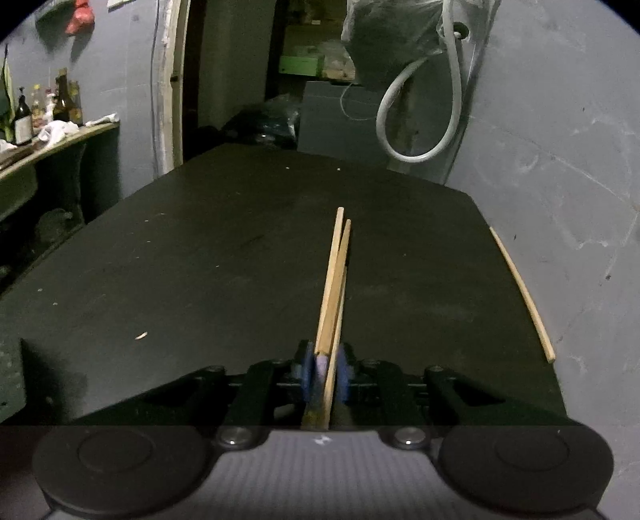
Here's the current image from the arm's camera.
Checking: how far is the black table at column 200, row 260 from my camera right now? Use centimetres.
The depth is 23.2 cm.

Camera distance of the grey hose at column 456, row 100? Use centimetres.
49.7 cm, roughly.

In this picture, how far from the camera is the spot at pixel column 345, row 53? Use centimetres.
Around 149.8 cm.

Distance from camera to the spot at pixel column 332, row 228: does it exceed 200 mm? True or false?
true

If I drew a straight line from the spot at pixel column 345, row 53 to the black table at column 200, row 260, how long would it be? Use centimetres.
Roughly 192.7 cm.

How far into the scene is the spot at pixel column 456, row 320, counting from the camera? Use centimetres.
Depth: 21.8 cm.

